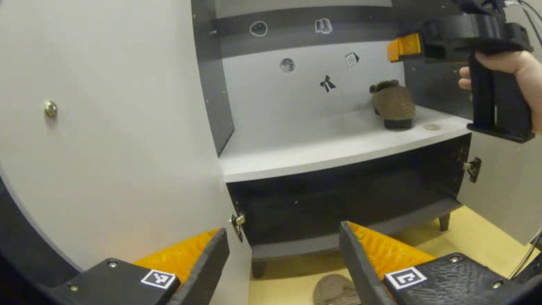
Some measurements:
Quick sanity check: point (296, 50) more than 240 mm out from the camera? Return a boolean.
True

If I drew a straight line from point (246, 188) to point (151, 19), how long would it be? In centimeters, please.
Approximately 50.6 cm

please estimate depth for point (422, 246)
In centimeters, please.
Approximately 39.1 cm

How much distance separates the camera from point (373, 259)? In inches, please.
Approximately 3.8 in

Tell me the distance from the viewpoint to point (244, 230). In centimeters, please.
Approximately 45.1 cm

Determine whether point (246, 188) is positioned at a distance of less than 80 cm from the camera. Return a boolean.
True

